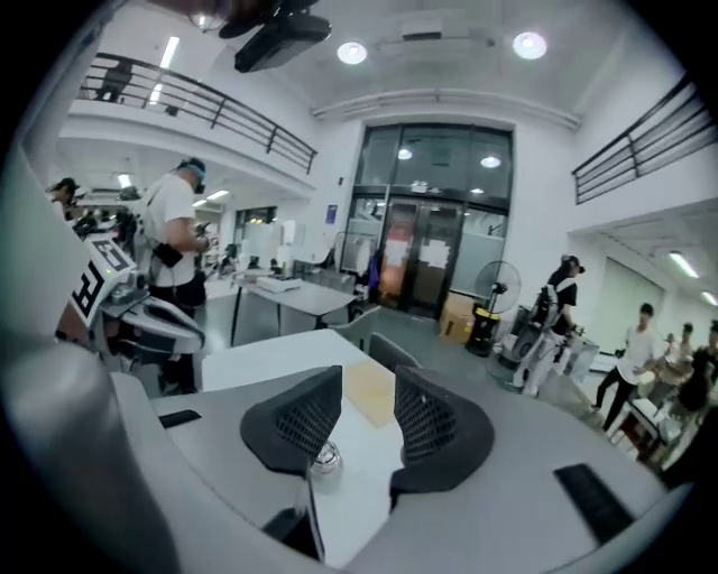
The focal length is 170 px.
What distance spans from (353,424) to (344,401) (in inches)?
3.13

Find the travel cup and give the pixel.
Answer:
(323,465)

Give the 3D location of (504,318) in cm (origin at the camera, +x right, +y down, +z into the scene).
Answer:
(225.5, 56.2, 231.9)

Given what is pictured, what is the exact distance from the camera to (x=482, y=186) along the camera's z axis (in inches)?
105.56

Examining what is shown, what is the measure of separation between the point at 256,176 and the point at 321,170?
5.345 feet

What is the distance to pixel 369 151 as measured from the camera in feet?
11.207

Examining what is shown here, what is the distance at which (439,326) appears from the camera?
2.936m

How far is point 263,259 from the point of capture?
4.135 meters

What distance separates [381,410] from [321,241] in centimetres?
383.5

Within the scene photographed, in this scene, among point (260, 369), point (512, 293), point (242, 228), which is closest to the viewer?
point (260, 369)

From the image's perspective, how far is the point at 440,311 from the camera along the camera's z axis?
3.257 m

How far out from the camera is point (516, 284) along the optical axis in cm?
202.1

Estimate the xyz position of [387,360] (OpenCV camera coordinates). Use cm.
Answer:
(8.9, 32.9, 69.9)

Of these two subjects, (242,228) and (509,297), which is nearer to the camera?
(509,297)

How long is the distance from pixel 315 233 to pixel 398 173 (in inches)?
91.63

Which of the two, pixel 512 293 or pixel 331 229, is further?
pixel 331 229

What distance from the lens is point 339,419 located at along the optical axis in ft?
1.237

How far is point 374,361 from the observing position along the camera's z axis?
0.603 m
